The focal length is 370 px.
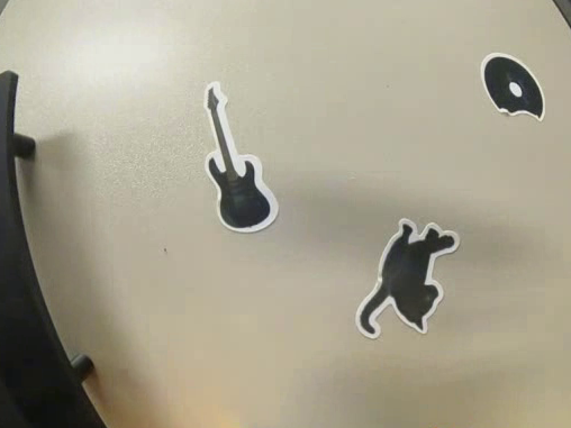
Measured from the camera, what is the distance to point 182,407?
133 millimetres

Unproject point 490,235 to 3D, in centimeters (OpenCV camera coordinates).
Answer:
(9.2, 0.8, 14.4)

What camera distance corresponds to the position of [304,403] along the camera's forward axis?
136 millimetres

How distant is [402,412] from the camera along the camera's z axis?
14.0cm

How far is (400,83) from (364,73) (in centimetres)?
1.6

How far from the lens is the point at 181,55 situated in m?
0.134

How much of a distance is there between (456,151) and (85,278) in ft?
0.550

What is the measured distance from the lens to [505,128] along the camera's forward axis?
0.481 ft

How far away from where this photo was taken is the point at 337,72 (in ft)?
0.458

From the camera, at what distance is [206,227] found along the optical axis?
135 millimetres

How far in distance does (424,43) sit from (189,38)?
10.3cm

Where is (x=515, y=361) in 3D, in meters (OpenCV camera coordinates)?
(0.120, 0.083, 0.145)

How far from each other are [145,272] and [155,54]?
10.3cm

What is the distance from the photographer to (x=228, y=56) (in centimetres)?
13.6

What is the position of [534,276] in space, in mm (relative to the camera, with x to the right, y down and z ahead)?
(124, 31, 146)

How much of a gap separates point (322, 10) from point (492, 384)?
225mm

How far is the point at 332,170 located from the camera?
13.9 centimetres

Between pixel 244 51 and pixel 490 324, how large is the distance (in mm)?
178
